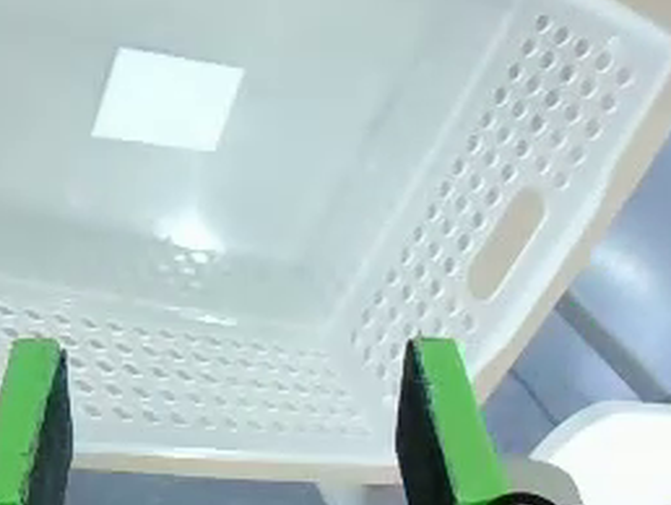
In this image, the depth of point (648, 9) is roughly 16.7 inches.
From the viewpoint of this photo, point (438, 144) is 16.0 inches away.
Point (16, 441) is at a depth of 4.5 inches.
With point (16, 399) set to zero depth, point (131, 295) sits at 9.9 inches.
The distance from the camera to point (596, 76) is 14.0 inches.
distance from point (560, 232) to point (648, 9) is roughly 5.3 inches
